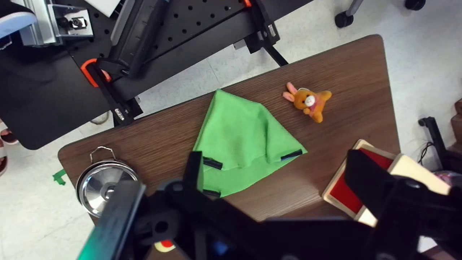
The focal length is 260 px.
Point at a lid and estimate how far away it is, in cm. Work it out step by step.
Location: (101, 176)
Endpoints: (81, 204), (123, 163)
Span in the image = √((123 - 81)² + (204 - 163)²) = 59 px
True span ≈ 10.1 cm
Depth = focal length · true span / span in the image = 260 · 10.1 / 59 = 44.5 cm
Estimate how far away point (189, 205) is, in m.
0.099
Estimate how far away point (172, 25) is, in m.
0.398
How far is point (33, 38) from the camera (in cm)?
33.2
